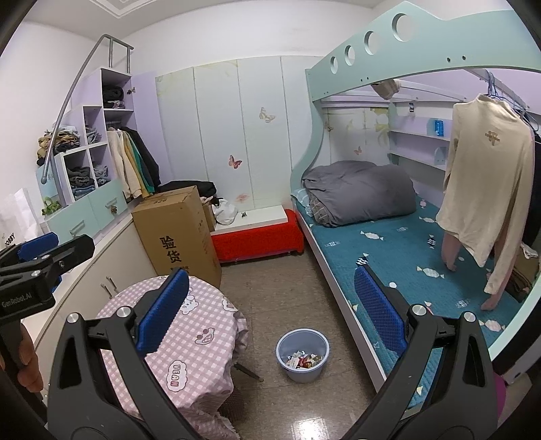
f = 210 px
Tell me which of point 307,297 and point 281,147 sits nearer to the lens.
point 307,297

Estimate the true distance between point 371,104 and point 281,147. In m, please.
1.06 m

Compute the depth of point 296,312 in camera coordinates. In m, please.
1.31 m

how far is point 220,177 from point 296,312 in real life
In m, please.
1.36 m

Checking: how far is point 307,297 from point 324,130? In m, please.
1.48 m

